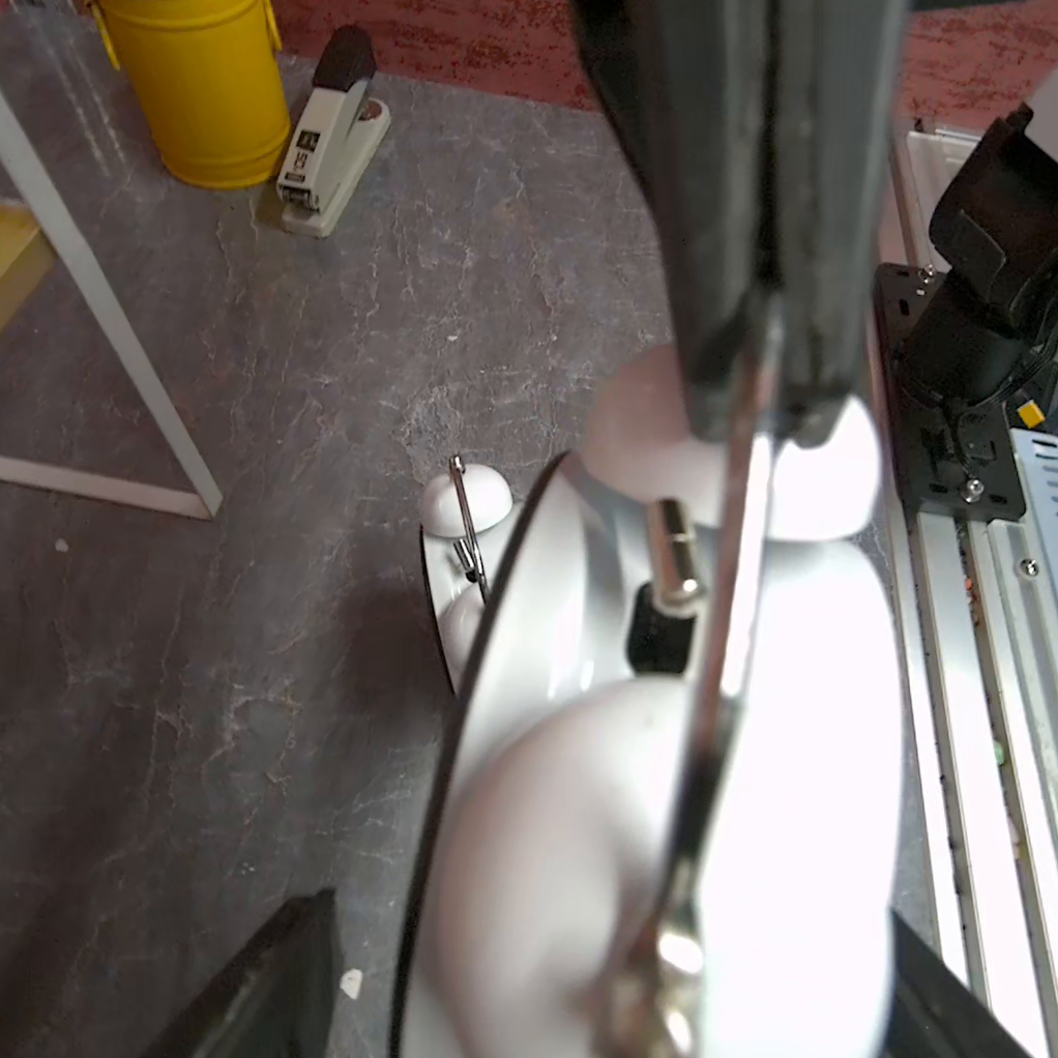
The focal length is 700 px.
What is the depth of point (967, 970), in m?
0.293
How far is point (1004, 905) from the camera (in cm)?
30.6
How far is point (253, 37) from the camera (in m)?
0.442
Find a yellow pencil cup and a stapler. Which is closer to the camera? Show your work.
Yellow pencil cup: pixel (189, 45), depth ≈ 42.1 cm
Stapler: pixel (342, 126), depth ≈ 47.8 cm
Depths: 42.1 < 47.8
Answer: yellow pencil cup
